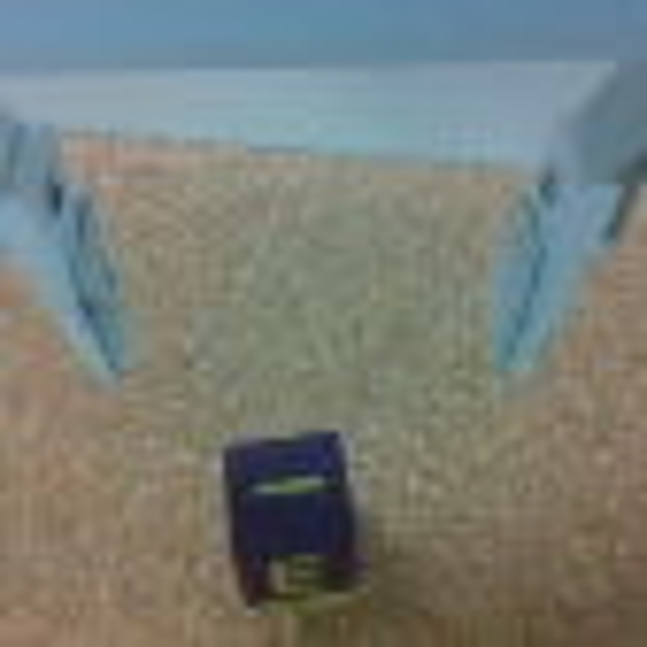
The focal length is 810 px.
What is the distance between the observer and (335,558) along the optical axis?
0.23 metres

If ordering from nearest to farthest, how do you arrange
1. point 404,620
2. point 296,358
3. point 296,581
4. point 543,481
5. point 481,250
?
point 296,581
point 404,620
point 543,481
point 296,358
point 481,250

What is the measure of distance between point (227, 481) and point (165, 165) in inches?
9.46

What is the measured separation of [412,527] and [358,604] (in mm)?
34

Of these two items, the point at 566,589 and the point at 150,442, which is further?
the point at 150,442

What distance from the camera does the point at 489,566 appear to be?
0.28 metres

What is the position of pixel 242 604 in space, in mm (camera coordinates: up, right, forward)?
(-95, -30, 274)

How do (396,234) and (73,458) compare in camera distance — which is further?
(396,234)

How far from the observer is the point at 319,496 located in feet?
0.73

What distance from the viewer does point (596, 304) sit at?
0.36 meters

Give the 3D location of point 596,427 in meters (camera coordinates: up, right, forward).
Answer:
(-0.040, 0.103, 0.316)

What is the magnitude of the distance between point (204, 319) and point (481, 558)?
0.15 m

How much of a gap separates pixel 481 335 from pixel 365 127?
0.15m

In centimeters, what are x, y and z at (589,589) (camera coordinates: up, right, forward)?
(-8.9, 8.7, 27.6)

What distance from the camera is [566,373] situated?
1.093 ft

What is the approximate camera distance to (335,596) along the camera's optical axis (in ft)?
0.86

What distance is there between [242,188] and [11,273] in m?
0.12

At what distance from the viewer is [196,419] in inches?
12.66

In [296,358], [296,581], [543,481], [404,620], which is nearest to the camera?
[296,581]

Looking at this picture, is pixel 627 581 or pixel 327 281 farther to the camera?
pixel 327 281

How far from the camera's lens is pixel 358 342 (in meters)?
0.34

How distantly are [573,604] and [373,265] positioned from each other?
169 millimetres

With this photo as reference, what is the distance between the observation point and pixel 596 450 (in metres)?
0.31
